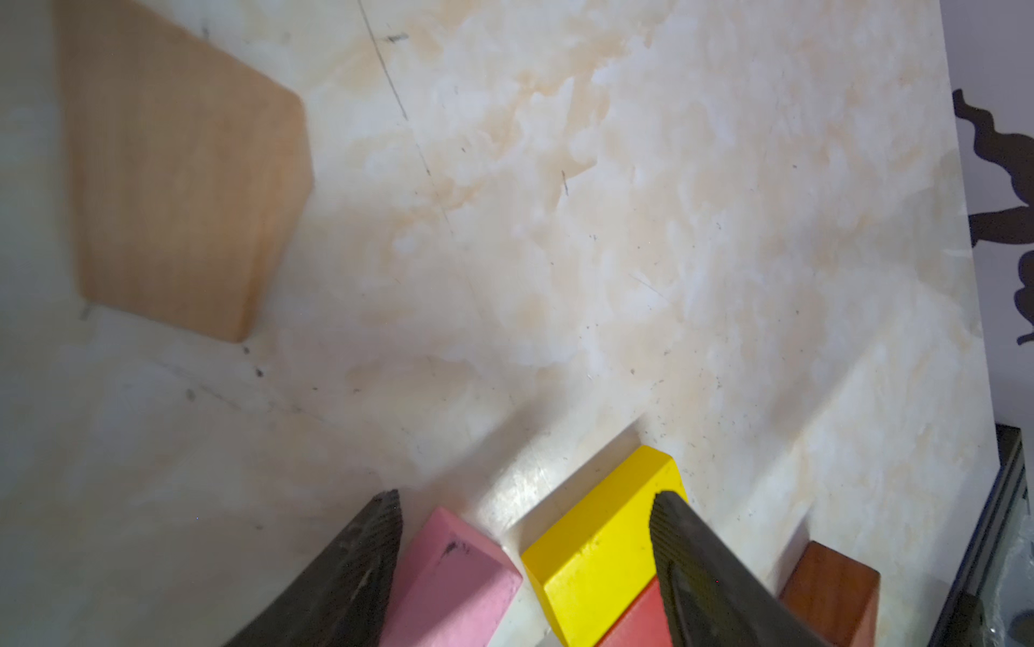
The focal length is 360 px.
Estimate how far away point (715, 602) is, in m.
0.066
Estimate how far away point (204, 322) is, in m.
0.076
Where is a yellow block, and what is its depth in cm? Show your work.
Position in the image: (590, 567)
Endpoints: (575, 505), (647, 583)
Size in the image = sqrt((647 - 575)^2 + (583 - 505)^2) = 106 px
Actual size ≈ 3.4 cm
Depth = focal length * actual size / size in the image = 360 * 3.4 / 106 = 11.5 cm
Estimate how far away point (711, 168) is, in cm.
16.0
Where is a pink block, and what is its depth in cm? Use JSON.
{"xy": [458, 578], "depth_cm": 9.0}
